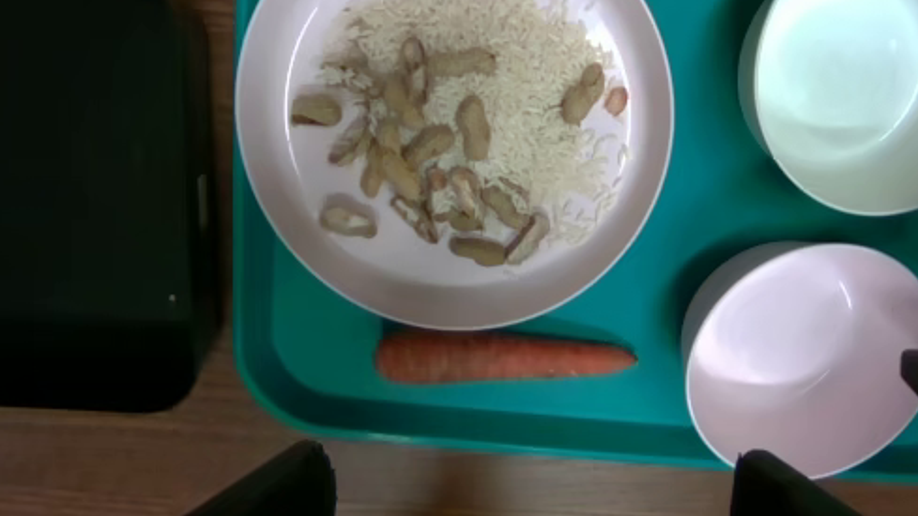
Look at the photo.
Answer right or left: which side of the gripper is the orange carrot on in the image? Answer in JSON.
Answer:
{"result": "left"}
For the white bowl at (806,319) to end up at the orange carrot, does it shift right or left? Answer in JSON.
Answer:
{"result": "left"}
